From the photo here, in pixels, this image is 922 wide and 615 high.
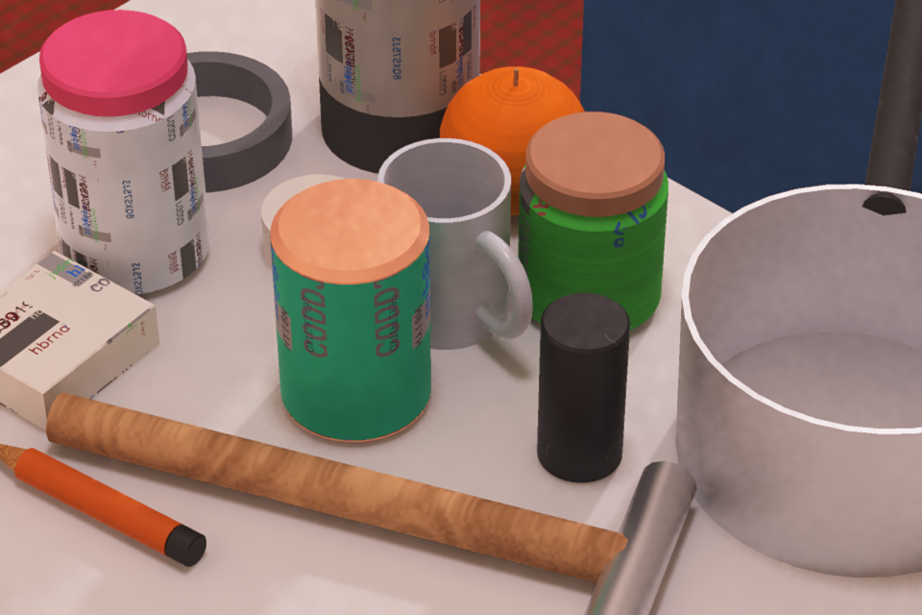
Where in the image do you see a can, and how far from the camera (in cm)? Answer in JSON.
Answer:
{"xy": [352, 308], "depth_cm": 114.7}

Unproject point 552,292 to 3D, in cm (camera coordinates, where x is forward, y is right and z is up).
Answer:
(124.5, 4.6, 0.7)

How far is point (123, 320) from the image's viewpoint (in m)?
1.235

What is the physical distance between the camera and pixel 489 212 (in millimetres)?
1210

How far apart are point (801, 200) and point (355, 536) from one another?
0.268m

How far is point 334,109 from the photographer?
1.353m

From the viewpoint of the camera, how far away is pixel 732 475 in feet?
3.740

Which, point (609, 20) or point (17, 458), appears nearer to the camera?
point (17, 458)

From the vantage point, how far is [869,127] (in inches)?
68.38

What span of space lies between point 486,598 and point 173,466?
163 mm

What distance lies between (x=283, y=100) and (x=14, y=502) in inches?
11.91

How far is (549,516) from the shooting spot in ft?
3.745

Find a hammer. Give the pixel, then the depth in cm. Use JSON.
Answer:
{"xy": [404, 502], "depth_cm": 114.9}

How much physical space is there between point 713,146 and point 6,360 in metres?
0.779

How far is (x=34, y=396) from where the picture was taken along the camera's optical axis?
3.949 ft

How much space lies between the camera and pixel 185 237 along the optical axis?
127.6 centimetres

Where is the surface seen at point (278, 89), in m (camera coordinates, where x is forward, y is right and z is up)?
(1.380, -0.101, 0.120)

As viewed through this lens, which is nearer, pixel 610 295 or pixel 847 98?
pixel 610 295

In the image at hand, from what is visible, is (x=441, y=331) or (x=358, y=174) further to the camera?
(x=358, y=174)
